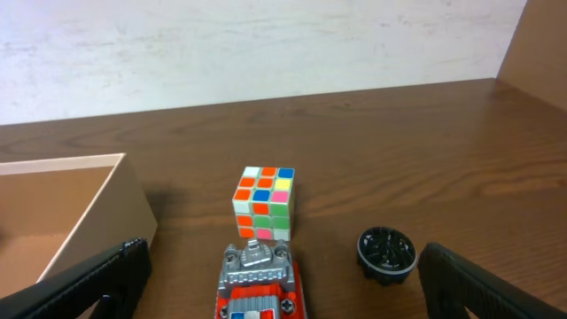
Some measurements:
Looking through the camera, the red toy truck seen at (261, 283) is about 0.198 metres away.
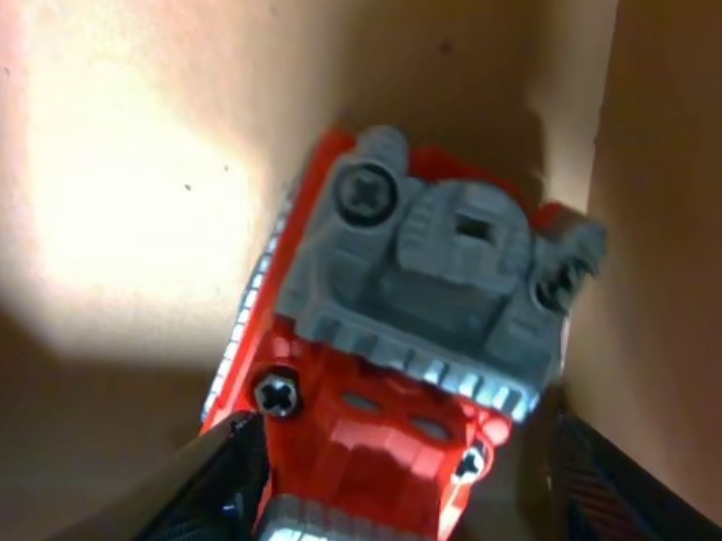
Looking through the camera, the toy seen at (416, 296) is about 0.100 metres away.
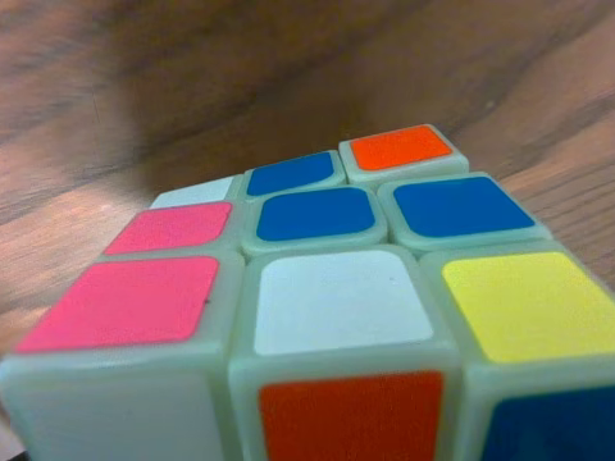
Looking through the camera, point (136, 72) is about 0.096 metres away.
